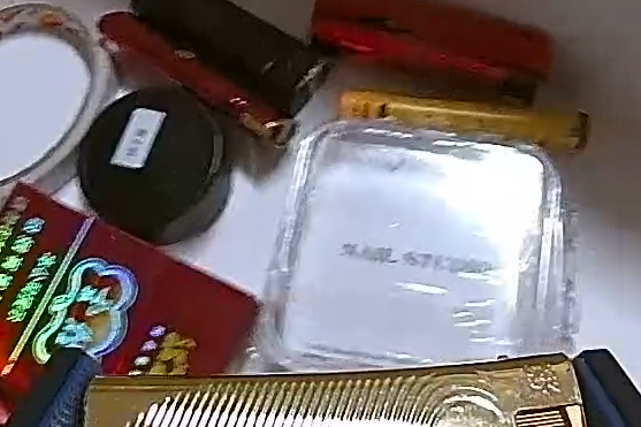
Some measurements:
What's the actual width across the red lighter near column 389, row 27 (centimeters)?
It measures about 2.4 centimeters.
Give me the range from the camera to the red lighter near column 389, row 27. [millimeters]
The red lighter near column 389, row 27 sits about 232 millimeters away.
